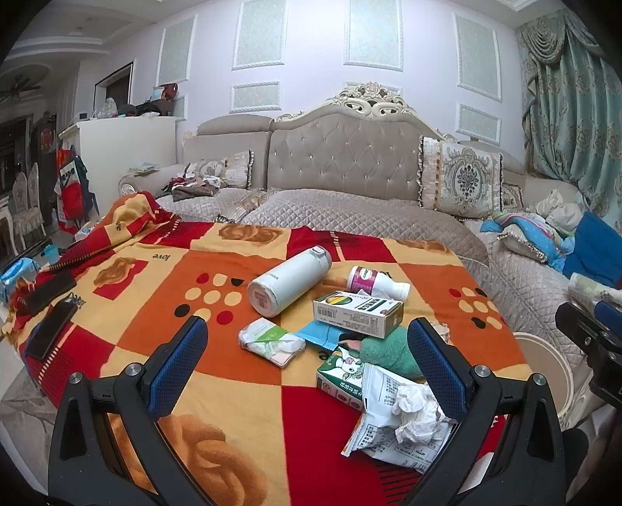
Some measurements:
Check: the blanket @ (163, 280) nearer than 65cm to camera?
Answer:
Yes
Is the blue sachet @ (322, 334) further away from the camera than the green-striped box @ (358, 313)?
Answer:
Yes
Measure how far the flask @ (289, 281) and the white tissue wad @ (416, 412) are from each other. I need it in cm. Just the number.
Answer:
25.7
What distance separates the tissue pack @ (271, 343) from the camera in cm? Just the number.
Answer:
28.8
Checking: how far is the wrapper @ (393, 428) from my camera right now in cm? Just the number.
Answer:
15.2
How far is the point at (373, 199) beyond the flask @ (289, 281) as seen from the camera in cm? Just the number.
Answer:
112.1
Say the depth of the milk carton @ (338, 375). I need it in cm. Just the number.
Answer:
22.9
